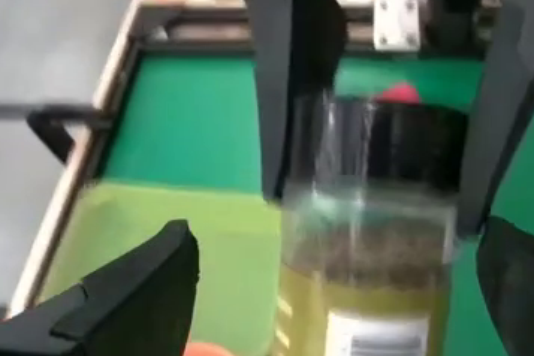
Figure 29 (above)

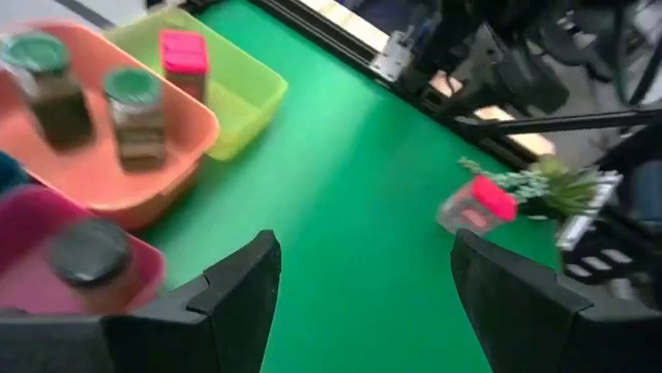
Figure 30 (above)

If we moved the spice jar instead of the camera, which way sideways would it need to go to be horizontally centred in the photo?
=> right
